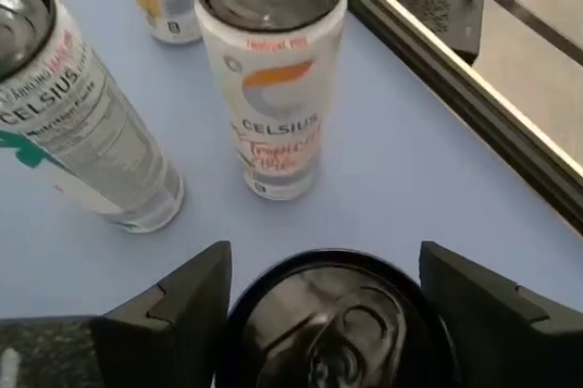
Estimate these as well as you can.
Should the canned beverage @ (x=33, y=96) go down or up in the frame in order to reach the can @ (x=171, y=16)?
Up
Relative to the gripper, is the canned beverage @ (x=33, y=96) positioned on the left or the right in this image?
Left
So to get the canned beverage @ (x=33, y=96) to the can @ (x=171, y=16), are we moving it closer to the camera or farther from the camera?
Farther
